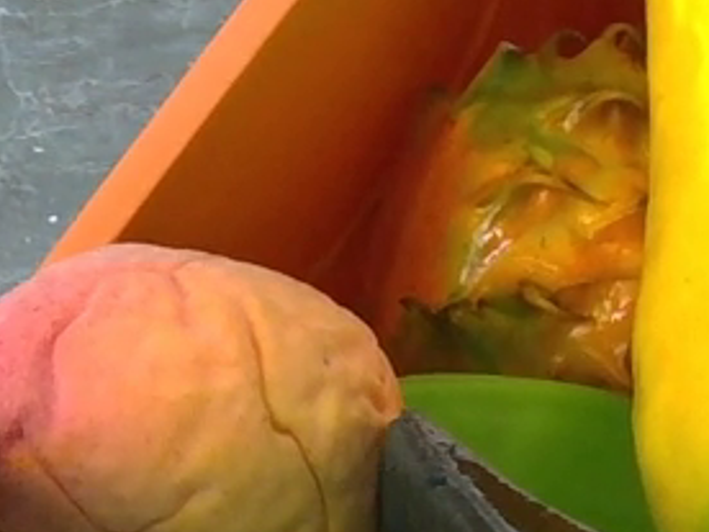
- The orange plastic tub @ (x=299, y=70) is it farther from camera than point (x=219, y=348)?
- Yes
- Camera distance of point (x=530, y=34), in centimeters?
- 26.5 cm
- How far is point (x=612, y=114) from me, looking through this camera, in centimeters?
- 22.4 cm
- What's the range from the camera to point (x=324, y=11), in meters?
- 0.196 m
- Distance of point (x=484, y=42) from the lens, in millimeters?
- 257 mm
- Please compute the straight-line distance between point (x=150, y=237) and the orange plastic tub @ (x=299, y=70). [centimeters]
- 4.0 cm
